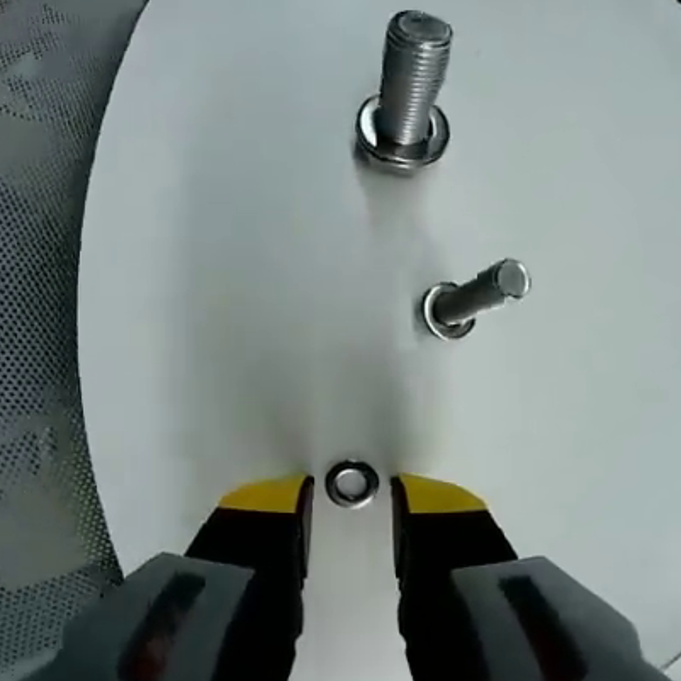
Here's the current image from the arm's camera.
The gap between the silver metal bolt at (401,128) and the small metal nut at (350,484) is 107 mm.
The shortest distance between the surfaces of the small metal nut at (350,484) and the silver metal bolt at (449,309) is 52 mm.
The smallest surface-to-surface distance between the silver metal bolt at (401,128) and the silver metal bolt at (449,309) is 43 mm.
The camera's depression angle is 87 deg.
